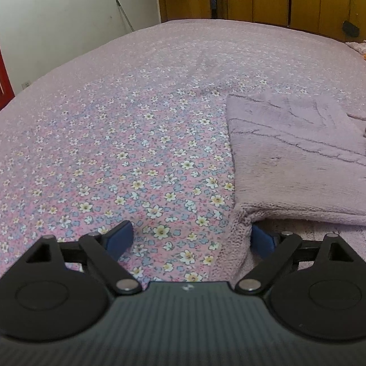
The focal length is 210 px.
Of the flowered bedspread at <129, 135> and the mauve knitted sweater at <303, 157>, the more distant from the viewpoint is the flowered bedspread.
Out of pixel <317, 117> and pixel <29, 241>, closest to the camera is pixel <29, 241>.
The depth of pixel <201, 84> is 0.34 m.
The segment joining the mauve knitted sweater at <303, 157> and the flowered bedspread at <129, 135> has a length of 0.21 m.
As far as I can tell, pixel <254, 106> is 0.28 m from the camera.
Pixel <206, 172> appears at a camera distance of 0.21 m.
Measured from the camera, the farther of pixel <333, 271> and pixel <327, 26> is pixel <327, 26>.
